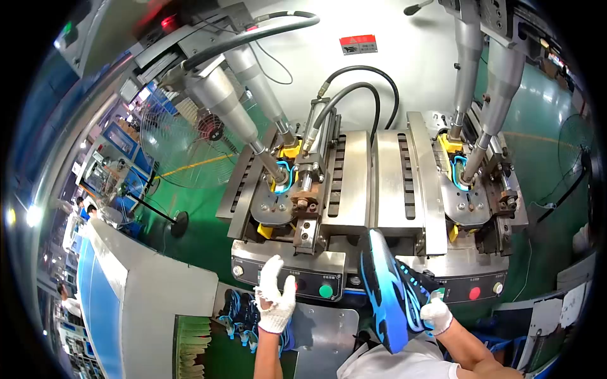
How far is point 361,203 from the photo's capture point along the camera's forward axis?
0.521m

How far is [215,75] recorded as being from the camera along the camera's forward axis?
0.936ft

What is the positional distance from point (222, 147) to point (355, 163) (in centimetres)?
74.5

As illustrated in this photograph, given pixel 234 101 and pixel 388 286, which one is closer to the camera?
pixel 388 286

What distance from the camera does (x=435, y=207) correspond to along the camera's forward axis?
41.7cm

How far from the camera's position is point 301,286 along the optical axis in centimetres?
56.9

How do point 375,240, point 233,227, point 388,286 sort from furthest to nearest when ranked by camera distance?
point 233,227
point 375,240
point 388,286

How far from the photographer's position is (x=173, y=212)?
2.305 meters

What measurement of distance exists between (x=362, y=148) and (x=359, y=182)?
0.427 ft

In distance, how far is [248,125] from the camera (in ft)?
1.360

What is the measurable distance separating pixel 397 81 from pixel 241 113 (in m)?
0.597

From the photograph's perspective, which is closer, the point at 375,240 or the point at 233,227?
the point at 375,240

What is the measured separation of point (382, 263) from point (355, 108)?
678 mm

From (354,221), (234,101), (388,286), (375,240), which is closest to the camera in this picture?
(388,286)

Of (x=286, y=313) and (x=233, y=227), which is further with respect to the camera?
(x=233, y=227)

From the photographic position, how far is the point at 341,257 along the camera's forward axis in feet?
1.807

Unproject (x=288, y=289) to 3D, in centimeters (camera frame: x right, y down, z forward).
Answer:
(-4.2, 20.1, 39.2)

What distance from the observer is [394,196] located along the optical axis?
0.496 meters

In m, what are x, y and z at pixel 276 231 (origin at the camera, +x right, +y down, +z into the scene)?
(-0.105, 0.114, 0.652)

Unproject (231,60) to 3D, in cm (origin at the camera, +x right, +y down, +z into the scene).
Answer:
(-19.6, -35.3, 37.9)

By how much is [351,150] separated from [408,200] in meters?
0.251

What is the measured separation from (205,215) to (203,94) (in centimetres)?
221.6

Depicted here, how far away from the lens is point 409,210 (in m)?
0.463
